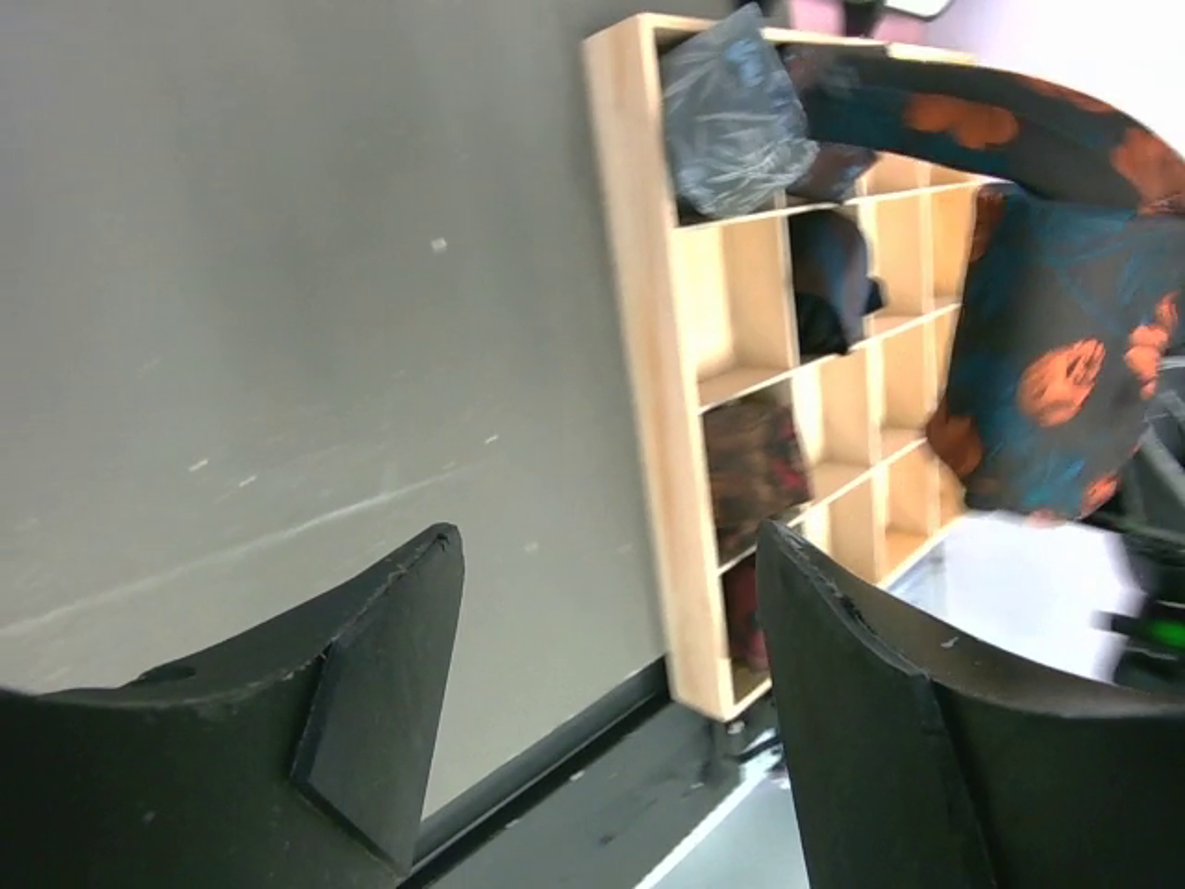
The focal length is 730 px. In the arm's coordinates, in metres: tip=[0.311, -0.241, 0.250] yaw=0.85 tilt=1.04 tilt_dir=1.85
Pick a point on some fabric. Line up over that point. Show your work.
Fabric: at (1076, 276)
Going straight down, the gripper lands at: (261, 469)
Offset right in the picture ≈ 0.115 m
Offset up in the picture ≈ 0.060 m
Picture right, in the arm's axes = (cos(yaw), sin(yaw)) = (cos(0.85), sin(0.85)) = (0.660, 0.751)
Picture up, in the arm's axes = (-sin(yaw), cos(yaw)) = (-0.751, 0.660)
Move = offset right × picture right + offset up × picture up = 0.115 × (0.660, 0.751) + 0.060 × (-0.751, 0.660) = (0.031, 0.126) m
Goal = tip + move = (0.311, -0.241) + (0.031, 0.126) = (0.342, -0.115) m
Distance to move = √(0.031² + 0.126²) = 0.130 m
Lined up to begin with (within 0.02 m)? 0.130 ≥ 0.02, so no
